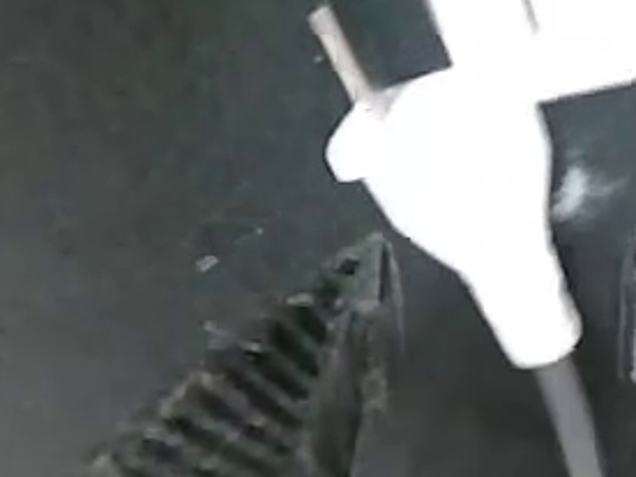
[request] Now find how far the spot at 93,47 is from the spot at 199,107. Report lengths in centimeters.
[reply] 1.5 cm
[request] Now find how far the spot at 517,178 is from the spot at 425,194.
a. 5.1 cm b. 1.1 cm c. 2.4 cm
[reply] b
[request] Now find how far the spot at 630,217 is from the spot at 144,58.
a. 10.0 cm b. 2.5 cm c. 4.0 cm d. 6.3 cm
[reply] d
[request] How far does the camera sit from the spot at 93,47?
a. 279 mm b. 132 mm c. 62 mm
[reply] b
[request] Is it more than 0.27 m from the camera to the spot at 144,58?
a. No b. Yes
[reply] a
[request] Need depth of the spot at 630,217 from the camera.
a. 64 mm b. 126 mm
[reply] b
